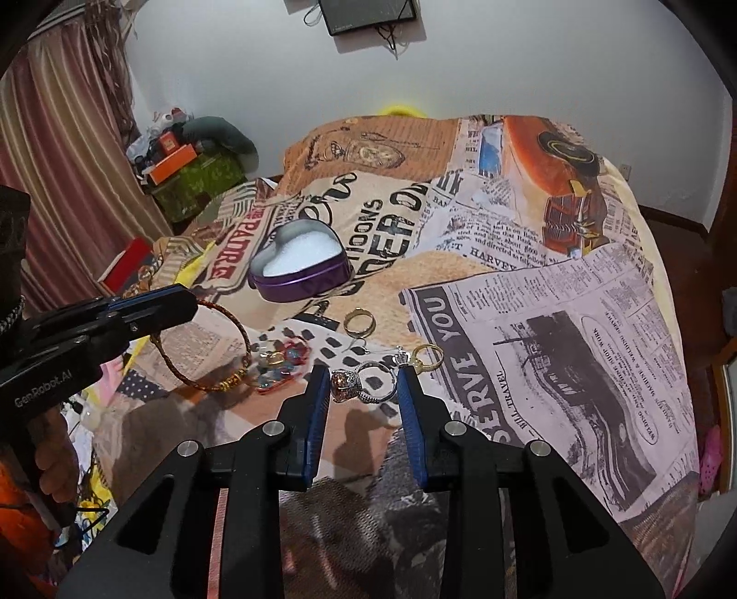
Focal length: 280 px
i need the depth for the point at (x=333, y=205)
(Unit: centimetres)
approx. 35.9cm
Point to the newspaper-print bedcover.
(x=530, y=323)
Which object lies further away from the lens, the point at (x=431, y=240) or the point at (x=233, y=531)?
the point at (x=431, y=240)
